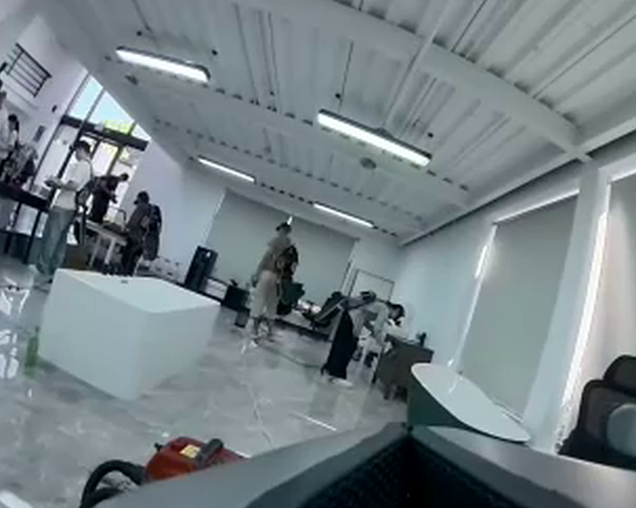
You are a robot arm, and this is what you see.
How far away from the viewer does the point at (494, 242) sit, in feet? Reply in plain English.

Depth: 11.4 ft.

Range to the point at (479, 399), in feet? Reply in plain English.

7.3 ft, roughly.

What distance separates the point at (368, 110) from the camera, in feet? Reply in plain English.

Approximately 10.5 ft.

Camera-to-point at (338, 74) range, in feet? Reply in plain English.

Maybe 9.3 ft.

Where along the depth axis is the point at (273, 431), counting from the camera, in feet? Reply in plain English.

It's about 6.7 ft away.

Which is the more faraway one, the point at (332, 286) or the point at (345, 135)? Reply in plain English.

My answer is the point at (332, 286).

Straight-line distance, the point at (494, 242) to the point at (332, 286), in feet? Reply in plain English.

It comes to 8.1 ft.

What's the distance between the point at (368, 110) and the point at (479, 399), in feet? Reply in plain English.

Approximately 10.0 ft.

